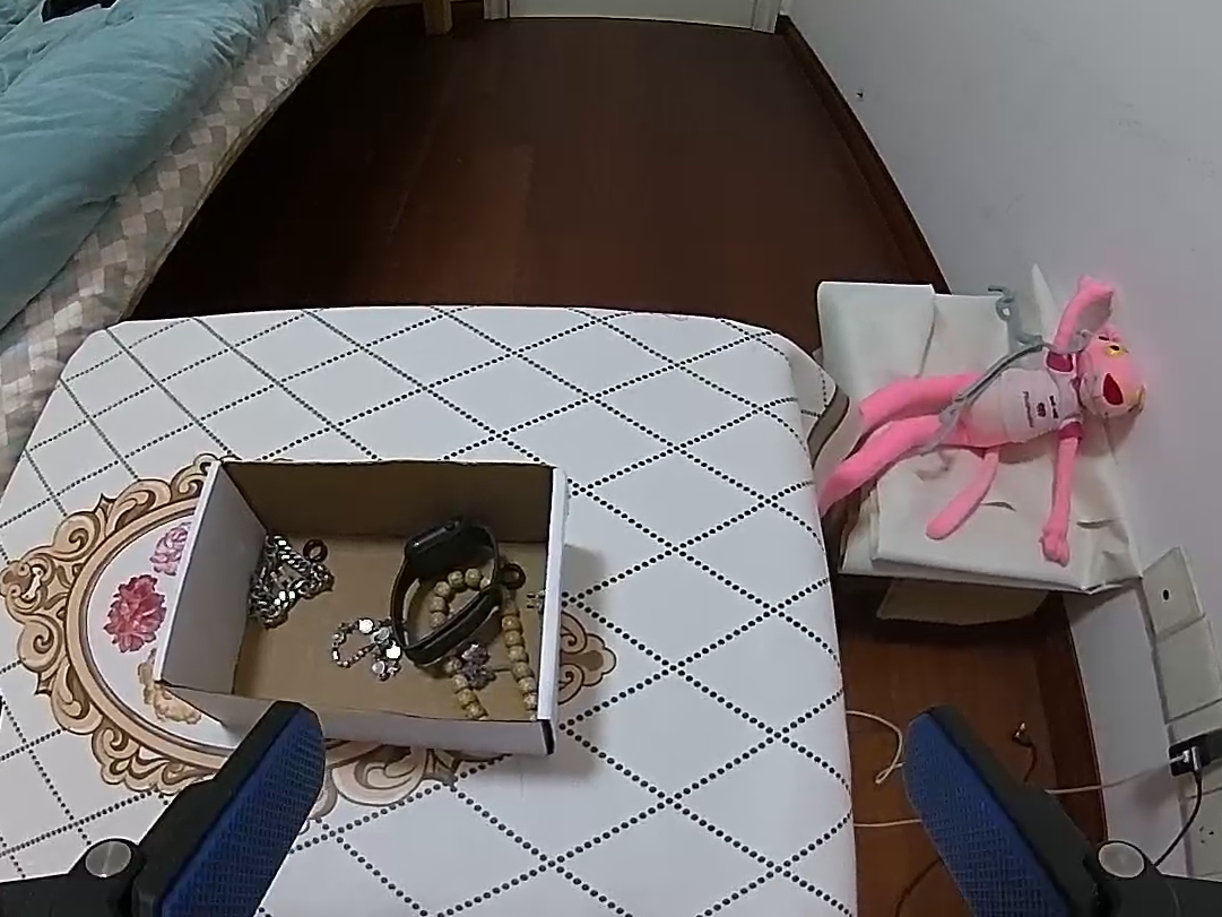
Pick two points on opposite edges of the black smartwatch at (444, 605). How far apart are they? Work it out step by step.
Physical size ≈ 6.9 cm
Edge pixels: (441, 660), (450, 520)
Size in the image = √((450 - 441)² + (660 - 520)²) = 140 px
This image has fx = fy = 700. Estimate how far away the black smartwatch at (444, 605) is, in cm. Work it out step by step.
Distance = focal length · physical size / size in the image = 700 · 6.9 / 140 = 34.5 cm
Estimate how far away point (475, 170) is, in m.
1.29
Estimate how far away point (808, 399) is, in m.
0.49
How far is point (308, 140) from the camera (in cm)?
135.6
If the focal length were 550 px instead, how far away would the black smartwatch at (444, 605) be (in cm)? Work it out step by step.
Distance = focal length · physical size / size in the image = 550 · 6.9 / 140 = 27.1 cm
